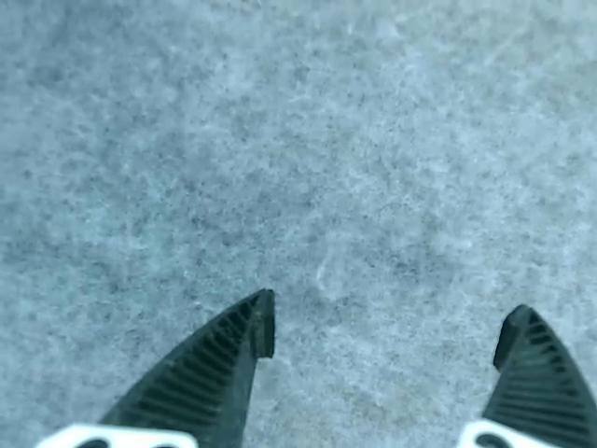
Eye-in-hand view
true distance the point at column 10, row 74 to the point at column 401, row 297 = 5.6 in
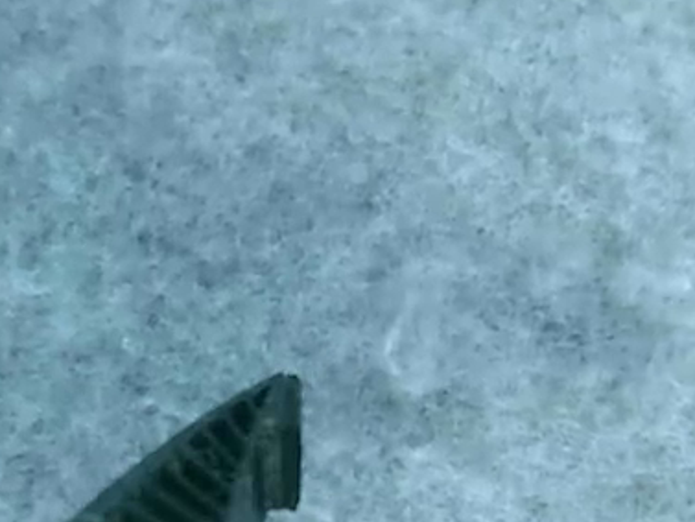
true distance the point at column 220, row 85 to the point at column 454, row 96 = 1.5 in
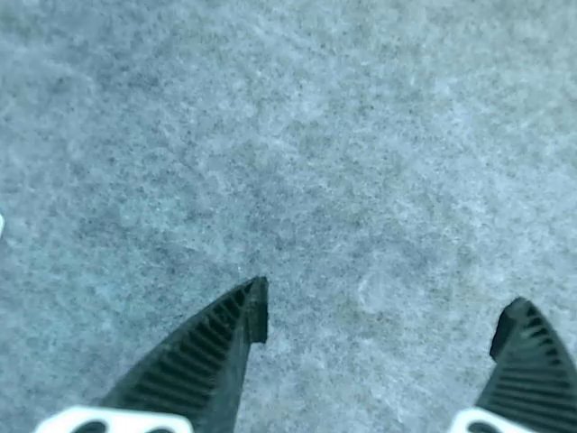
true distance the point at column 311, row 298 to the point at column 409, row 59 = 3.8 in
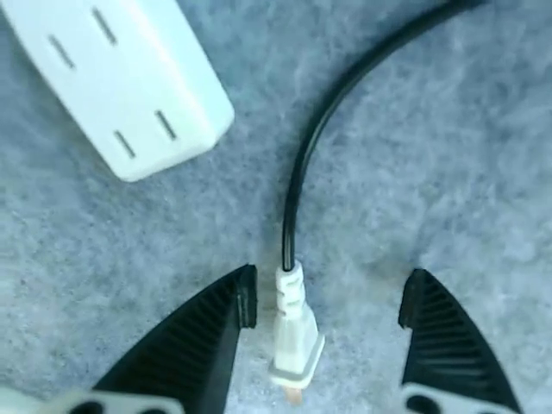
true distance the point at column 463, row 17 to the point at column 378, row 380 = 5.1 in
